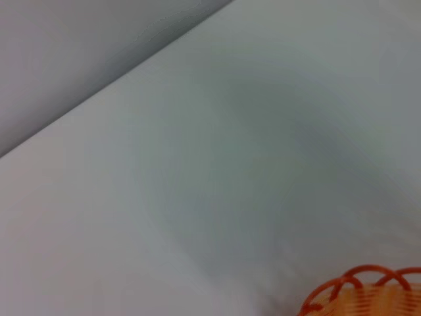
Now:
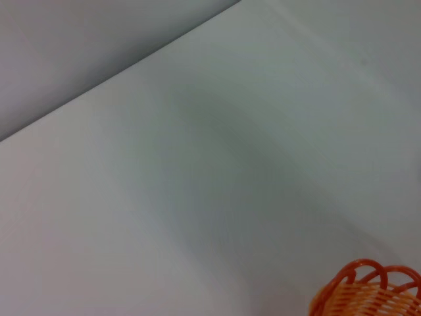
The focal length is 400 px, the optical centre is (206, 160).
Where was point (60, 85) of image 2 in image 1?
[110, 63]
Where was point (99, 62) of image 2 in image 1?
[147, 38]
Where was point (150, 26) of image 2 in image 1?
out of view
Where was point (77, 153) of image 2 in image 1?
[129, 129]
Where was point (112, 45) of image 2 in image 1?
[158, 19]
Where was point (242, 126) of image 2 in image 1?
[296, 94]
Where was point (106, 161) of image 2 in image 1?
[158, 136]
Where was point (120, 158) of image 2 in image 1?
[172, 132]
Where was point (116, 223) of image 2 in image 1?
[171, 196]
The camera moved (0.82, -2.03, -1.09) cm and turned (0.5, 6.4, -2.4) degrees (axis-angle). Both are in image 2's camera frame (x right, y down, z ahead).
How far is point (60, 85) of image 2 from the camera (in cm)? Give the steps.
In image 1: (110, 63)
Lens distortion: small
Without the rotation = (110, 63) rotated by (-0.5, -6.4, 2.4) degrees = (66, 59)
Parallax in y = 59 − 85 = -26 px
Pixels from centre = 59 − 160 = -101 px
Depth = (focal length × move down − pixels from centre × move ahead) / parallax = (400 × (-2.03) − (-101) × (-1.09)) / (-26) = (-812 − 110.09) / (-26) = -922.09 / (-26) = 35.5 cm
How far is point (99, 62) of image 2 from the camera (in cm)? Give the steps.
In image 1: (147, 38)
Lens distortion: small
Without the rotation = (147, 38) rotated by (-0.5, -6.4, 2.4) degrees = (106, 36)
Parallax in y = 36 − 62 = -26 px
Pixels from centre = 36 − 160 = -124 px
Depth = (focal length × move down − pixels from centre × move ahead) / parallax = (400 × (-2.03) − (-124) × (-1.09)) / (-26) = (-812 − 135.16) / (-26) = -947.16 / (-26) = 36.4 cm
